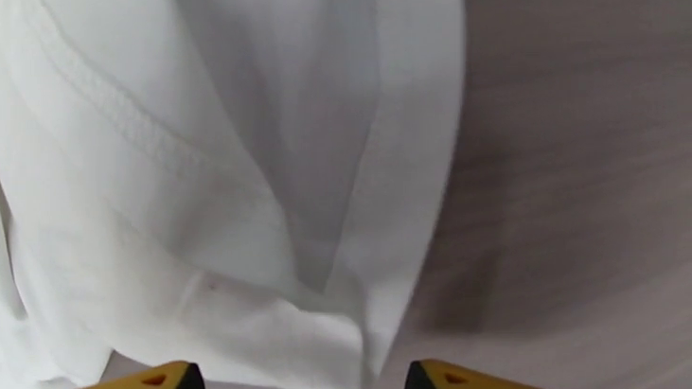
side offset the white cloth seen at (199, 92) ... Left: 1.2 inches
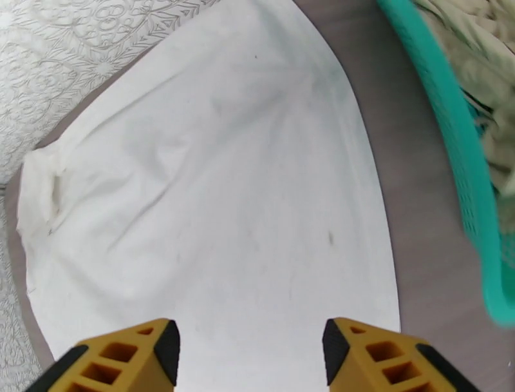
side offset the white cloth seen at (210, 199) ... Left: 1.9 inches
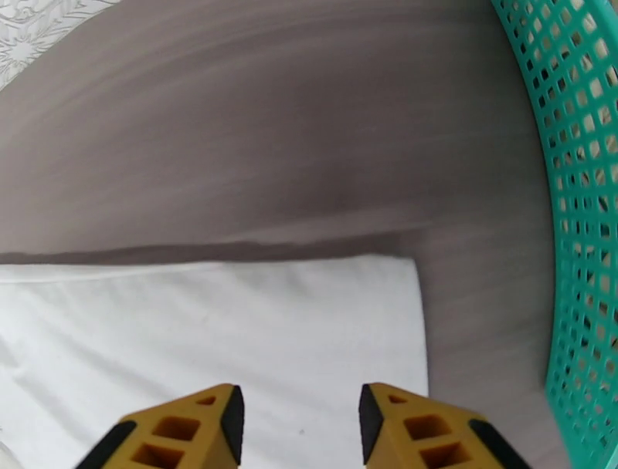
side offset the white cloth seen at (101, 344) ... Left: 5.3 inches
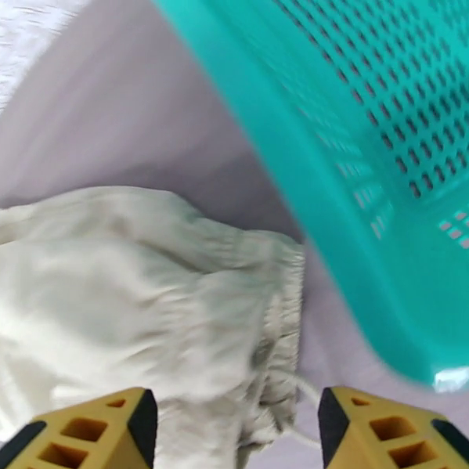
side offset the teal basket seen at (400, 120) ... Right: 3.3 inches
